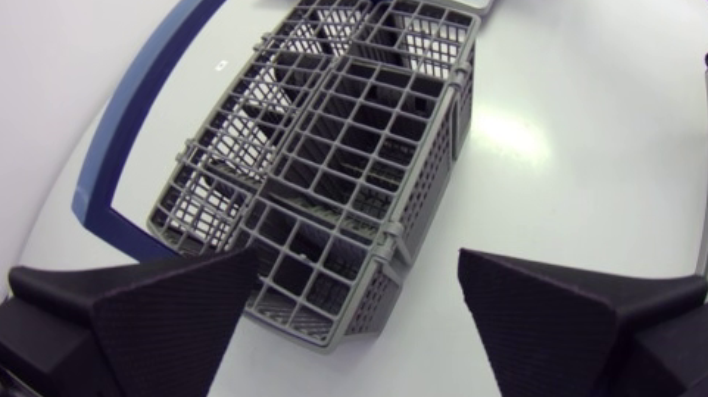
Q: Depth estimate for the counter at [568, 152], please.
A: About 9.9 inches.
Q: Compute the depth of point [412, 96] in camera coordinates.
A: About 7.1 inches.
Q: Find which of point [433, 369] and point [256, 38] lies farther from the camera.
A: Point [256, 38].
